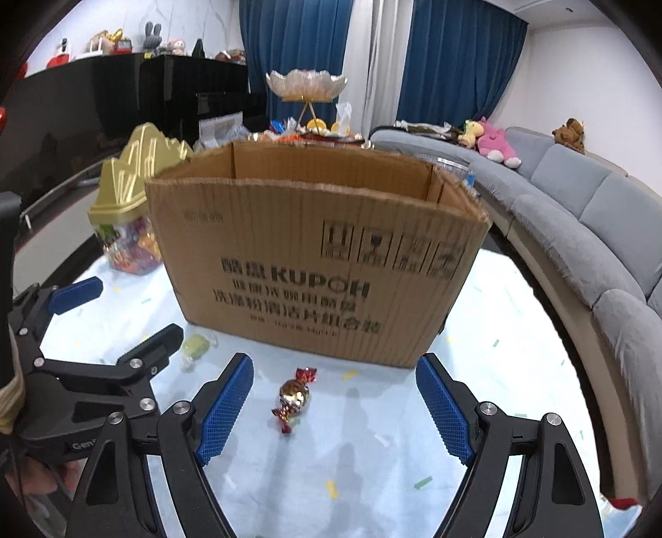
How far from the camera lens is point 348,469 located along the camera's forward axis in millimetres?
145

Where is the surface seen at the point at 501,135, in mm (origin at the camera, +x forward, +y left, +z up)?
(1718, -1572, 1402)

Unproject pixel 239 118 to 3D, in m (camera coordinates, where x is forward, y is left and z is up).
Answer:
(0.517, 0.243, 0.423)

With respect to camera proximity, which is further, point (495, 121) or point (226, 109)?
point (495, 121)

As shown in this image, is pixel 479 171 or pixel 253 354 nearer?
pixel 253 354

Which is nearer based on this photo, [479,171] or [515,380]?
[515,380]

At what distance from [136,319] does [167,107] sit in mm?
1731

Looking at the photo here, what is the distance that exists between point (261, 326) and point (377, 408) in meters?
0.12

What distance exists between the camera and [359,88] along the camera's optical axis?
6.142ft

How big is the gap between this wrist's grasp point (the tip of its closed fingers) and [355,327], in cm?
5.8

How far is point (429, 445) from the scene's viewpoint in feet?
0.52

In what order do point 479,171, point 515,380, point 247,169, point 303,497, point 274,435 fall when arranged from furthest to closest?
point 479,171 → point 247,169 → point 515,380 → point 274,435 → point 303,497

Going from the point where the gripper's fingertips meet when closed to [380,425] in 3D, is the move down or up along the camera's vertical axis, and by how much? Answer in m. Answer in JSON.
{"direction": "down", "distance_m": 0.072}

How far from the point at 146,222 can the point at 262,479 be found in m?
0.31

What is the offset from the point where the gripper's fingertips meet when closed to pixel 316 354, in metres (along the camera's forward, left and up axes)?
(0.091, 0.018, -0.026)

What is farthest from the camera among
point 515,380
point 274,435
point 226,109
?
point 226,109

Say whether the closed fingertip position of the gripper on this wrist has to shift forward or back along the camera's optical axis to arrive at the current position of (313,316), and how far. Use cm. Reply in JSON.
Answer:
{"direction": "forward", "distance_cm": 5.6}

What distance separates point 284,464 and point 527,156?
7.994ft

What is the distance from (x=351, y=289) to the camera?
0.532 ft

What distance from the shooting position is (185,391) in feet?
0.57

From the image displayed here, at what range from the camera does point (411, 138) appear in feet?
5.26

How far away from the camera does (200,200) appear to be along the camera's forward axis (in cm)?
13.5

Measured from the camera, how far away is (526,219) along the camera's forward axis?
2.856 feet

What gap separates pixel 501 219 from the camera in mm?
1145

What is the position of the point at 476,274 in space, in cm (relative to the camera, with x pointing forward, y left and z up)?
(34.0, -21.1, 1.5)

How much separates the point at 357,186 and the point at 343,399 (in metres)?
0.21

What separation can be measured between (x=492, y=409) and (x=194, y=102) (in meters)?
1.81
